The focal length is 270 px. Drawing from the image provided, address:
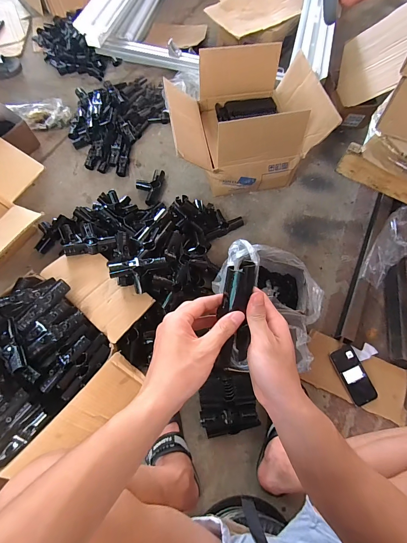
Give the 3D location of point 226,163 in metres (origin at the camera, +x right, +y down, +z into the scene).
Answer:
(0.069, -0.326, 0.830)

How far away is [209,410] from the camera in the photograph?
0.649 m

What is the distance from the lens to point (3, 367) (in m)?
0.556

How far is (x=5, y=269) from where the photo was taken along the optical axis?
81.9cm

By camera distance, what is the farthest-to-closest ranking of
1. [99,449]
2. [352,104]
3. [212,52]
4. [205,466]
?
[352,104], [212,52], [205,466], [99,449]

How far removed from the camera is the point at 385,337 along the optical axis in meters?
0.774

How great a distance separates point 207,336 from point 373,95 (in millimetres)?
1107

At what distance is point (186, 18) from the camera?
53.11 inches

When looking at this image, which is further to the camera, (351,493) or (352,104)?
(352,104)

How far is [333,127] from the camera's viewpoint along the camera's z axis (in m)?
0.774

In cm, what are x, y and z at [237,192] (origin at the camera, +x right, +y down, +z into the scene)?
(11.6, -26.8, 93.5)

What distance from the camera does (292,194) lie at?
0.976 metres

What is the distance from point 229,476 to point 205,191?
2.700 ft

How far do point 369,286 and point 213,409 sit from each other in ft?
1.882

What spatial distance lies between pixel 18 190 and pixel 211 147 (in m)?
0.598

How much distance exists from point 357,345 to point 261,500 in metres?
0.450

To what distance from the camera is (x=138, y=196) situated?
3.092 feet

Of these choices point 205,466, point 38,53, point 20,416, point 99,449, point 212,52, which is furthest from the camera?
point 38,53

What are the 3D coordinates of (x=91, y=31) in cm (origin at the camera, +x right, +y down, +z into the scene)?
(-40.4, -86.3, 98.8)

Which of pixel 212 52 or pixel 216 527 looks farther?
pixel 212 52

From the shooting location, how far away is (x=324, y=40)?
988 mm

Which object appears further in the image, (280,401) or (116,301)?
(116,301)

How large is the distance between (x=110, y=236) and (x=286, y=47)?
115.3cm
